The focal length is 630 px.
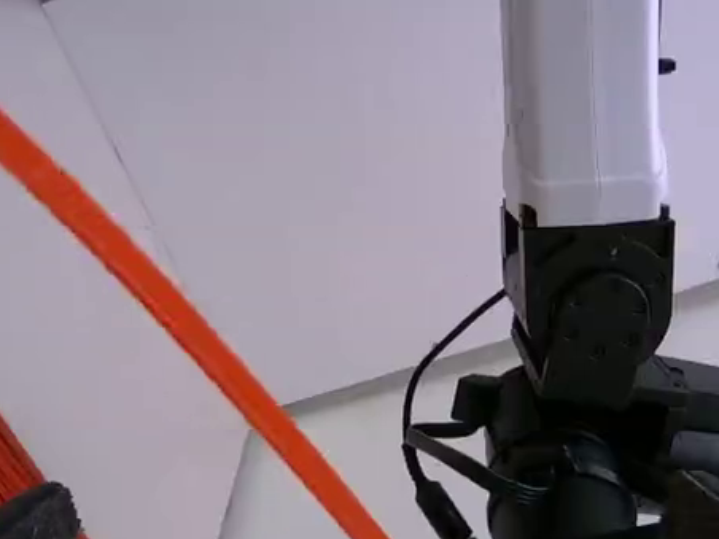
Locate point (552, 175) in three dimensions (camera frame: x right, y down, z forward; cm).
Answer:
(7.2, -3.5, 23.2)

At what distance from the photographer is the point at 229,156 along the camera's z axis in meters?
0.790

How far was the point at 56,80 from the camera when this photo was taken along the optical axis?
69.6 cm

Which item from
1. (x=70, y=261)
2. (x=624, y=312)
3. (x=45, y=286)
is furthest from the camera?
(x=70, y=261)

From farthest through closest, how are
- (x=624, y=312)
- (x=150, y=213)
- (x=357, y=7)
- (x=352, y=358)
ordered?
(x=352, y=358)
(x=150, y=213)
(x=357, y=7)
(x=624, y=312)

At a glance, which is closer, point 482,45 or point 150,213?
point 482,45

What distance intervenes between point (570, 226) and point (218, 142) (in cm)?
62.2

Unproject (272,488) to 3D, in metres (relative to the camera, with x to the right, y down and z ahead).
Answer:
(-0.115, 0.292, 0.823)

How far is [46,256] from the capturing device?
0.587 m

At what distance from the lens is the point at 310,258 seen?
33.40 inches

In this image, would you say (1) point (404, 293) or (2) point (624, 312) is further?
(1) point (404, 293)

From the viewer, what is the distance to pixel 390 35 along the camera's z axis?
72.8 cm

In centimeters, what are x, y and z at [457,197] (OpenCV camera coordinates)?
(12.7, -9.2, 80.9)

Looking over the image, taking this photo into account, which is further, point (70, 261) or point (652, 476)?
point (70, 261)

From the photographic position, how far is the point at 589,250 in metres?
0.234

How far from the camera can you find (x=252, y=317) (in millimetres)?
887

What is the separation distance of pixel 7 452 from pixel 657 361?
1.448 feet

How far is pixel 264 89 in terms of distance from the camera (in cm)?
75.6

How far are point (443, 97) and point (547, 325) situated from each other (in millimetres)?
562

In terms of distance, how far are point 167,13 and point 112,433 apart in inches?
18.44

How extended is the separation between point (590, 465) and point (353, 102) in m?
0.600

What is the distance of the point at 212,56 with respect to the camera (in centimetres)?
74.0
